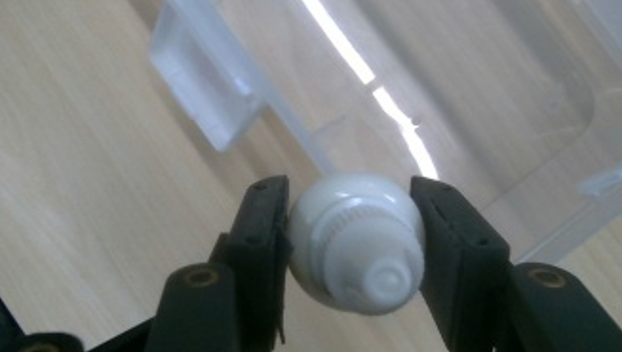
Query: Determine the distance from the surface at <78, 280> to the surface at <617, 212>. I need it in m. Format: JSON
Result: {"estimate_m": 0.348}
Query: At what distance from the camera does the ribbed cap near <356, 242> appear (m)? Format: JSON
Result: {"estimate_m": 0.075}
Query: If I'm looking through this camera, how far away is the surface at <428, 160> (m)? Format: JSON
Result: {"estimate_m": 0.270}
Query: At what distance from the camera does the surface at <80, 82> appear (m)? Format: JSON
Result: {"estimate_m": 0.269}
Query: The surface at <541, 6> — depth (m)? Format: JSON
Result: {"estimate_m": 0.276}
